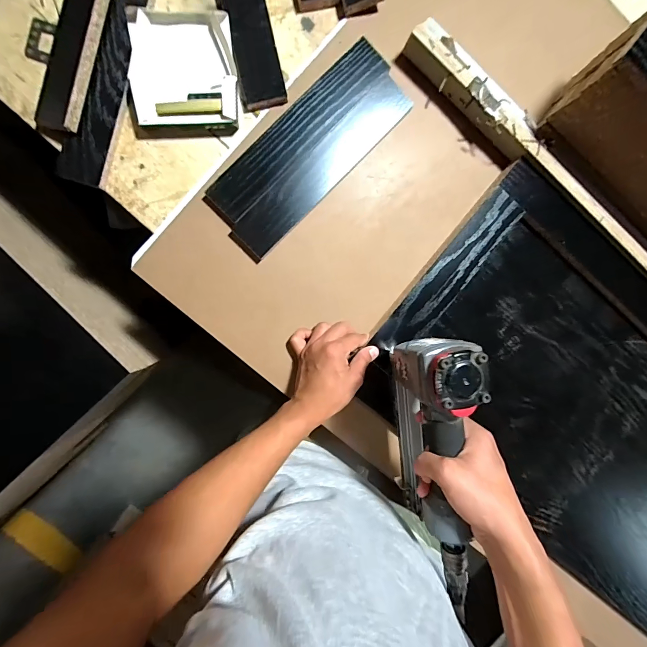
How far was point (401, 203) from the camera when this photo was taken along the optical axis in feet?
1.67

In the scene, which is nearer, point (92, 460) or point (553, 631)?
point (553, 631)

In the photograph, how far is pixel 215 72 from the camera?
1.521 ft

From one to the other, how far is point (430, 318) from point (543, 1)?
1.768ft

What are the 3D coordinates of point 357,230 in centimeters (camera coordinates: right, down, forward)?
(4.9, -13.3, 50.7)

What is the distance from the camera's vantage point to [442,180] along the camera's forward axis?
1.669 ft

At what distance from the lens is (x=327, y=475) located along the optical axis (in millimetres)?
439

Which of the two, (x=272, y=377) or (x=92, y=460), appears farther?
(x=92, y=460)

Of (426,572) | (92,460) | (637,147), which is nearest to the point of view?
(426,572)

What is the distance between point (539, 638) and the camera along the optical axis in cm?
27.0

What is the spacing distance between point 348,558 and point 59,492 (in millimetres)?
1389

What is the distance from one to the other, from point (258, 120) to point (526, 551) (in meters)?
0.55

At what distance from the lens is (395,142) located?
1.629 feet

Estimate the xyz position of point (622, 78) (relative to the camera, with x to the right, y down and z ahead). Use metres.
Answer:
(0.331, -0.271, 0.392)

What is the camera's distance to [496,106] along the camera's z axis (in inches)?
18.59

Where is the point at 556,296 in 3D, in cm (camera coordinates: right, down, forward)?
(34.5, -4.1, 52.5)

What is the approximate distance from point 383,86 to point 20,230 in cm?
69.1

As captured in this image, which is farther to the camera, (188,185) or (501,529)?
(188,185)

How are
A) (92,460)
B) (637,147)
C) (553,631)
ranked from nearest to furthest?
(553,631), (637,147), (92,460)

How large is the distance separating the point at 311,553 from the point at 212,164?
460 millimetres

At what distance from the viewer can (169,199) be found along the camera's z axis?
18.51 inches

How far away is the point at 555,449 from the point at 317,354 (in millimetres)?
403

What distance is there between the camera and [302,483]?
0.42 meters
